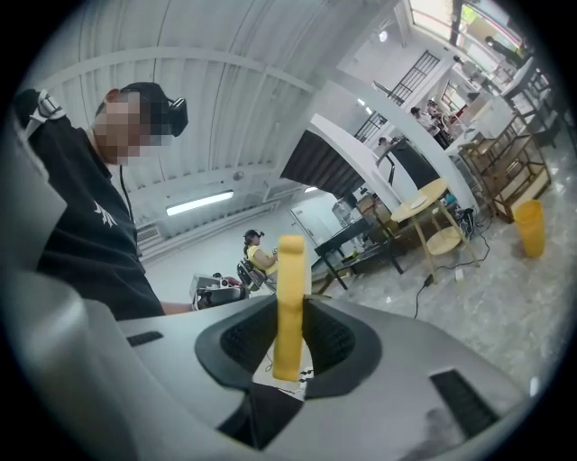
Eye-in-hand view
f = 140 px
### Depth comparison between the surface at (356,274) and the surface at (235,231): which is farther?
surface at (235,231)

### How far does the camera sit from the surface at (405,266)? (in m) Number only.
1.32

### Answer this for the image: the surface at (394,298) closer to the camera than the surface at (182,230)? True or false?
true

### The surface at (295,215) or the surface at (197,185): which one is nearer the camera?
surface at (197,185)

